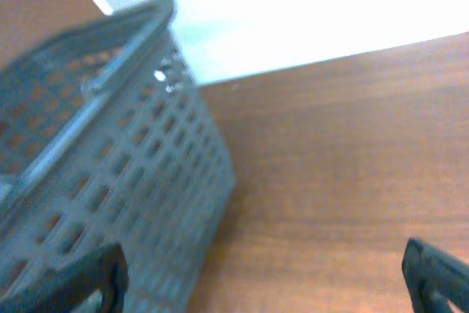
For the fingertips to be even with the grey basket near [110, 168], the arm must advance 0.139 meters.
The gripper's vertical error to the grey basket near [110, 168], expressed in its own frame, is 0.041 meters down.
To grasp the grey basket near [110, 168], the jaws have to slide left.
